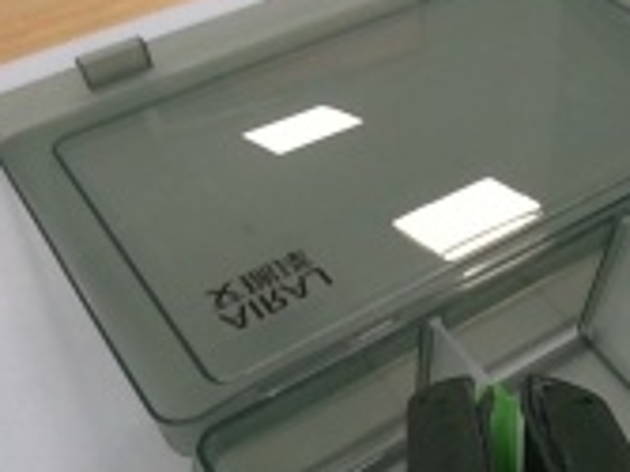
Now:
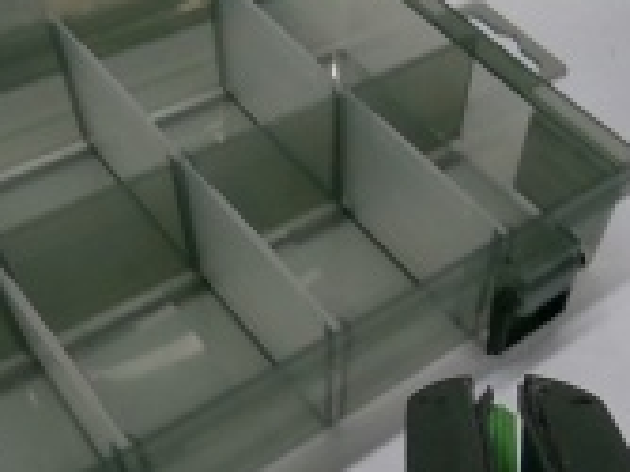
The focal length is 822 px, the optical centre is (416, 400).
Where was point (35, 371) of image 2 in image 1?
out of view
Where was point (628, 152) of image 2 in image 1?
out of view
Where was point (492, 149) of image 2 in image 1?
out of view
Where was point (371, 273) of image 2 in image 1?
out of view
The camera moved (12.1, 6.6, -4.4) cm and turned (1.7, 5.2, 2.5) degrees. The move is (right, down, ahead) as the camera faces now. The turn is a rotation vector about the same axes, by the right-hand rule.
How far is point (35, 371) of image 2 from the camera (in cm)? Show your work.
Match in image 1: out of view, so can't triangulate
Depth by eye ≈ 20.4 cm
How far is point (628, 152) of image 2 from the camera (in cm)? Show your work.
Match in image 1: out of view, so can't triangulate
Depth by eye ≈ 21.1 cm
